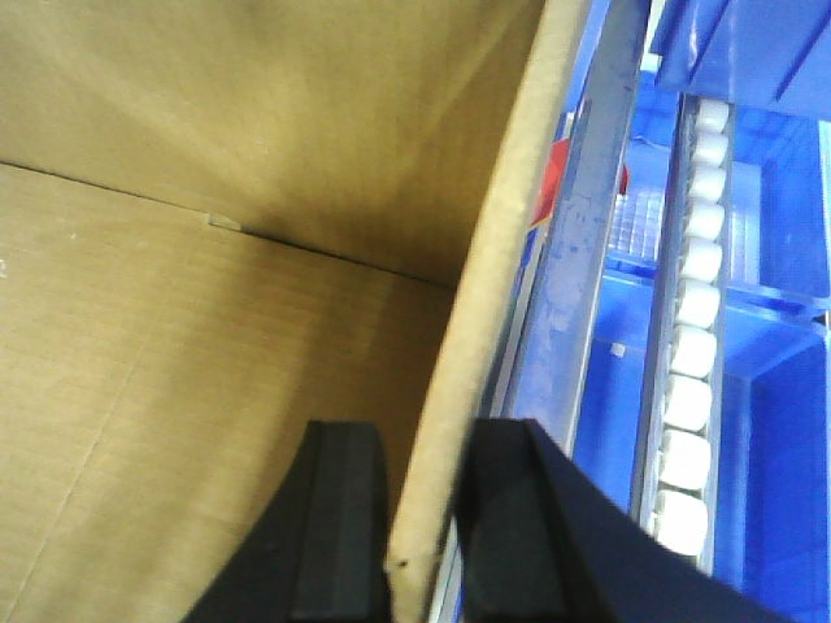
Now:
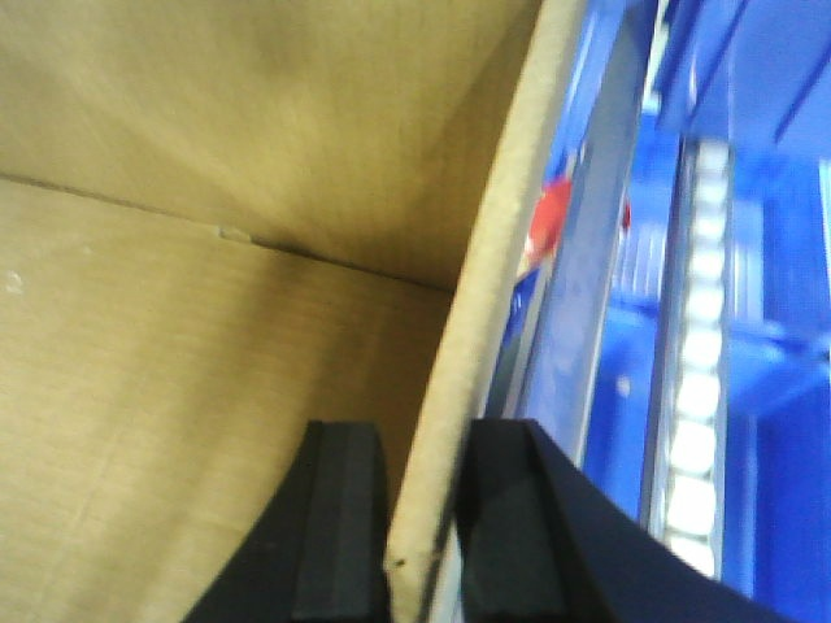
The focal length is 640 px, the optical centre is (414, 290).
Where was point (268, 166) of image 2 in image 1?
[255, 125]
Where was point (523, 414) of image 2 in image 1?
[519, 377]
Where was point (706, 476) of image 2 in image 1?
[702, 433]
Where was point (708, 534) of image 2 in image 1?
[702, 489]
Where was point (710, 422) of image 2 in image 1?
[706, 382]
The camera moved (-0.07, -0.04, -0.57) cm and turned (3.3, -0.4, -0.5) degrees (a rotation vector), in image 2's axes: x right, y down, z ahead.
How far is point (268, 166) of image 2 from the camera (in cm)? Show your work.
Same point in image 1: (255, 125)
Lens distortion: small
Without the rotation = (255, 125) rotated by (-3.3, 0.4, 0.5) degrees = (263, 163)
Parallax in x = 263 - 268 = -5 px, too small to triangulate
Estimated depth: about 26.5 cm
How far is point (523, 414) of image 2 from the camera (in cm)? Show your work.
Same point in image 1: (519, 377)
Lens distortion: small
Without the rotation = (519, 377) rotated by (-3.3, 0.4, 0.5) degrees = (524, 416)
Parallax in y = 416 - 414 = 2 px, too small to triangulate
Estimated depth: about 35.8 cm
